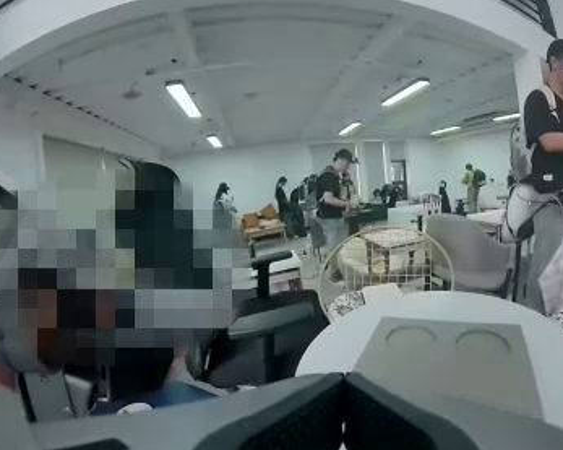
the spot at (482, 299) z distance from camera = 16 inches
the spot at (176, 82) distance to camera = 101 inches
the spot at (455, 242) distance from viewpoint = 35 inches
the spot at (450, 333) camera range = 11 inches
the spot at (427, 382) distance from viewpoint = 9 inches
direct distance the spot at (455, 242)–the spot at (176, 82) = 119 inches
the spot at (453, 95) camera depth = 148 inches
